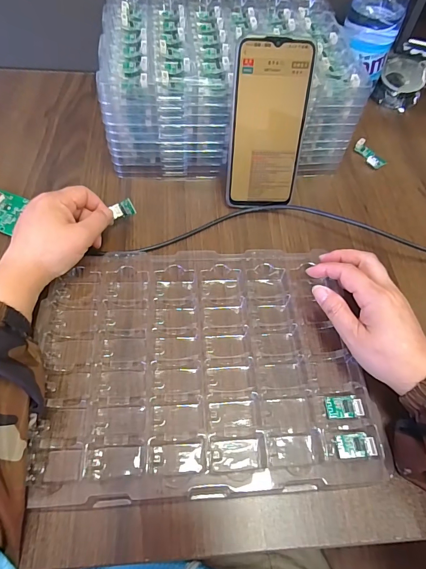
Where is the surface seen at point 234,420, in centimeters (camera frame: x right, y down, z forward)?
(1.8, 11.1, 29.2)

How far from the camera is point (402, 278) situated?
37.9 centimetres

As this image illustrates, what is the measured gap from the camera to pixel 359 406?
295 mm

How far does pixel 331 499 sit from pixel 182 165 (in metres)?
0.366

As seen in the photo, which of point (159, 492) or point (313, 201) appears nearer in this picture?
point (159, 492)

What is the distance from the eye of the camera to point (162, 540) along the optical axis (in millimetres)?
248

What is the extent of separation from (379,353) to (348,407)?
56 mm

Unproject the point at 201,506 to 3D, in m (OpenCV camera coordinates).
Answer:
(-0.009, 0.162, 0.260)

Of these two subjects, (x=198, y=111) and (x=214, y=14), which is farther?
(x=214, y=14)

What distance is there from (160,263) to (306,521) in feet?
0.833

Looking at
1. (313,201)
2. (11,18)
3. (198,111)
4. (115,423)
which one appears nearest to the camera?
(115,423)

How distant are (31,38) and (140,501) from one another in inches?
27.67

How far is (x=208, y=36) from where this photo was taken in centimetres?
41.2

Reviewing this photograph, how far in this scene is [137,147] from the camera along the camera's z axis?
0.418 meters

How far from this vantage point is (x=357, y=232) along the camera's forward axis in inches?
16.07

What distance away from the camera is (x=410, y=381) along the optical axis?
270mm

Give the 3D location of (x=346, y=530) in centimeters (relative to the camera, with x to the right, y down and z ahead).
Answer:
(9.8, 18.0, 26.1)

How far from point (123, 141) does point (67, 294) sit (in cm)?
18.8

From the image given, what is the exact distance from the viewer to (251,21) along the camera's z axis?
428 millimetres

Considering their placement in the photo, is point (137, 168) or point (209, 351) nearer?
point (209, 351)

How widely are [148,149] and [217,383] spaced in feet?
0.930

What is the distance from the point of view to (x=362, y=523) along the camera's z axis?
26.3 cm

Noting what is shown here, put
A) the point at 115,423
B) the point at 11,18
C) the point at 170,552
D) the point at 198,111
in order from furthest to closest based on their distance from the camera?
1. the point at 11,18
2. the point at 198,111
3. the point at 115,423
4. the point at 170,552
